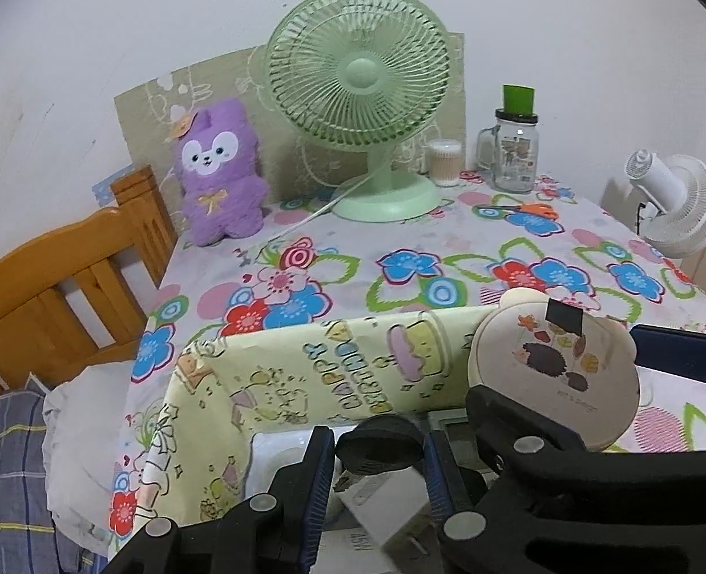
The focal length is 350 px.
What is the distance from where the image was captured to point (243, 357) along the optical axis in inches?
7.10

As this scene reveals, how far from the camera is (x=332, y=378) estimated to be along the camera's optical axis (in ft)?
0.622

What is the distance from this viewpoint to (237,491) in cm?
17.7

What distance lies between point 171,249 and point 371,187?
349 millimetres

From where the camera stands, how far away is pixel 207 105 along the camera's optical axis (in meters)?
0.478

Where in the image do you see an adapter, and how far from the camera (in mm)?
(389, 513), 139 mm

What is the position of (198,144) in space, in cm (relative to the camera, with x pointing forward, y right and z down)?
(45.6, -22.7, -21.8)

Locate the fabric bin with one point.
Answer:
[281,399]

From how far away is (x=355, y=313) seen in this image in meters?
0.332

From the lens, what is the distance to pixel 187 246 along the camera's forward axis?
52.2 centimetres

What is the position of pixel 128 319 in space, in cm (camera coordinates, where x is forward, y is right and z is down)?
(60.4, -45.3, 4.6)

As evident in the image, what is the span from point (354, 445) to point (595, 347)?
104 mm

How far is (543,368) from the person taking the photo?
11.4cm

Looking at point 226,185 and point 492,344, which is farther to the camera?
point 226,185

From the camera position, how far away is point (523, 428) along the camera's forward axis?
77mm

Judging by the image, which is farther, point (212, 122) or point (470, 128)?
point (470, 128)

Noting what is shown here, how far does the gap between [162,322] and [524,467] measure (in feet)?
1.331

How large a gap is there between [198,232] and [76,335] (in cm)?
41.7

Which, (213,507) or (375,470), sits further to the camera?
(213,507)
